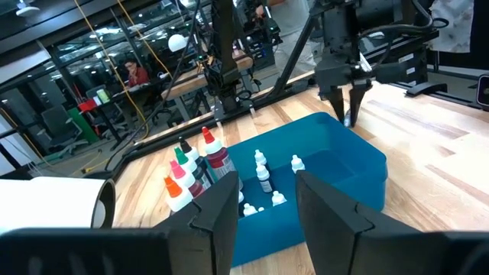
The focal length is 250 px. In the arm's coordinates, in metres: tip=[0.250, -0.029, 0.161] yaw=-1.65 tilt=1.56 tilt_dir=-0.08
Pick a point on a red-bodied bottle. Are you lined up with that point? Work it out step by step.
Red-bodied bottle: pixel (221, 163)
Going straight down, the gripper lands: below the image
Gap right in the image ≈ -0.086 m
Gap up in the image ≈ 0.255 m
Image right, in the arm's axes = (cos(yaw), sin(yaw)) = (cos(-1.65), sin(-1.65)) = (-0.079, -0.997)
Image up, in the arm's axes = (-sin(yaw), cos(yaw)) = (0.997, -0.079)
Move = gap right × image right + gap up × image up = -0.086 × (-0.079, -0.997) + 0.255 × (0.997, -0.079) = (0.261, 0.066) m
Goal = tip + move = (0.250, -0.029) + (0.261, 0.066) = (0.511, 0.037) m
Length of the move = √(0.261² + 0.066²) = 0.269 m
Lined up (within 0.02 m)? 0.269 ≥ 0.02, so no
